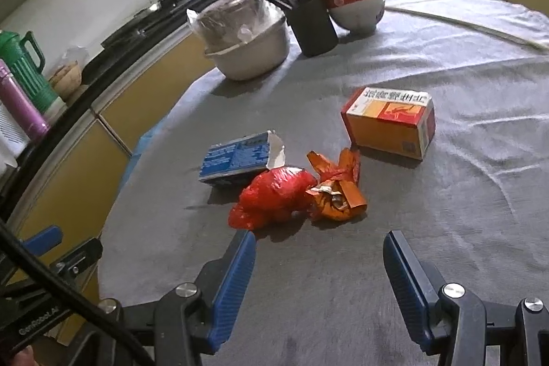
Should the camera pan right to bring the orange box located at 395,122 to the centre of the shot? Format: JSON
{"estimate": "yes"}

Which side of the photo is the orange box located at 395,122 not on, right or left? Format: JSON
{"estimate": "left"}

